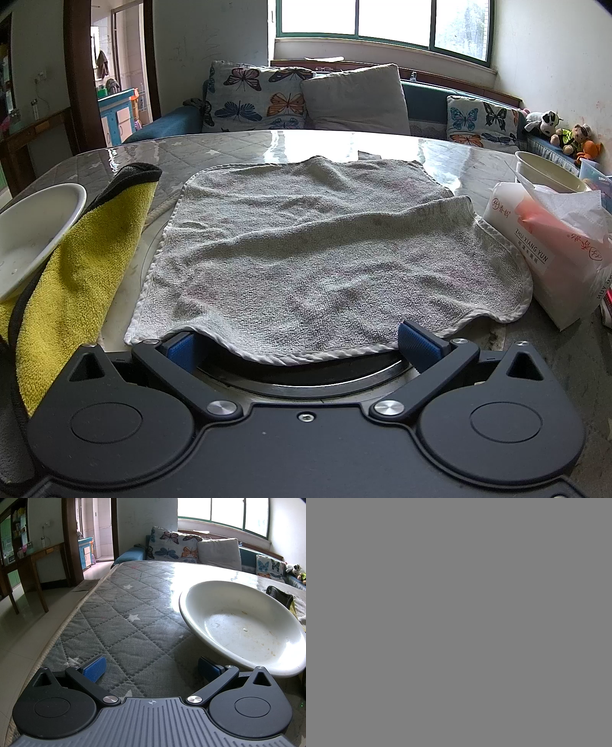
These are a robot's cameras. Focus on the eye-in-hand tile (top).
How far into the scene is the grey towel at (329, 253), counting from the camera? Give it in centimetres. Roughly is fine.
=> 21 centimetres
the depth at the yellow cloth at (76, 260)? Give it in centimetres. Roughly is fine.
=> 15 centimetres
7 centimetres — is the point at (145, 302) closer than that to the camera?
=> no
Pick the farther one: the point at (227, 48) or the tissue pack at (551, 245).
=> the point at (227, 48)
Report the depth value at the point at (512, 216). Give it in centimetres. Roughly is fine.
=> 18 centimetres
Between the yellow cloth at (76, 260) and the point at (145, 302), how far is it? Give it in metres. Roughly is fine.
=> 0.06 metres
